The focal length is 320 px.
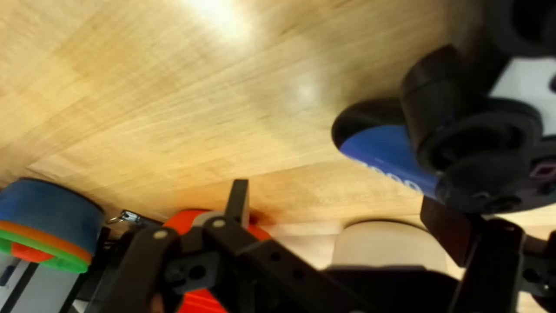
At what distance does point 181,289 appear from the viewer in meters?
0.110

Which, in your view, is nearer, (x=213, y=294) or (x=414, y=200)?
(x=213, y=294)

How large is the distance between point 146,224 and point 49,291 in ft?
0.472

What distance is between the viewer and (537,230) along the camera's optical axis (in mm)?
204

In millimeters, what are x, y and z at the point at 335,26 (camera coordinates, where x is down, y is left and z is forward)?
(-50, -22, 123)

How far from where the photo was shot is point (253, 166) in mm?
221

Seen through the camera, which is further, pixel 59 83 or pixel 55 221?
pixel 55 221

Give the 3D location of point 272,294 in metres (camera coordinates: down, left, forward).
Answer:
(0.036, 0.002, 0.083)

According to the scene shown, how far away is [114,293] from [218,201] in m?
0.201

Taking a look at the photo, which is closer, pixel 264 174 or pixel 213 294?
pixel 213 294

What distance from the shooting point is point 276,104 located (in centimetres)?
16.5

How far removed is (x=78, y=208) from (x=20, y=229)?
0.055m

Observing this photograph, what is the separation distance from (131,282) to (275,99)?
10.6cm

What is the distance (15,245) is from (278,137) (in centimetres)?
30.9

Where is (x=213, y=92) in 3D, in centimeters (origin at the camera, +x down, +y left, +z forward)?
(-3.4, 3.4, 16.8)

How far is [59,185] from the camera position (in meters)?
0.337

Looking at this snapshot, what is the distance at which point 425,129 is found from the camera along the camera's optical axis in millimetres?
98

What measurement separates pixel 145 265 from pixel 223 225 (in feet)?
0.095

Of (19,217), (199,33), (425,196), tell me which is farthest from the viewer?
(19,217)

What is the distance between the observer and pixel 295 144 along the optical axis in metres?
0.189

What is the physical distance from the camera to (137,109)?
7.68 inches

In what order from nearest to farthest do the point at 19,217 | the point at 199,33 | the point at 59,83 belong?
1. the point at 199,33
2. the point at 59,83
3. the point at 19,217

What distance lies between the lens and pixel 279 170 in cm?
21.6
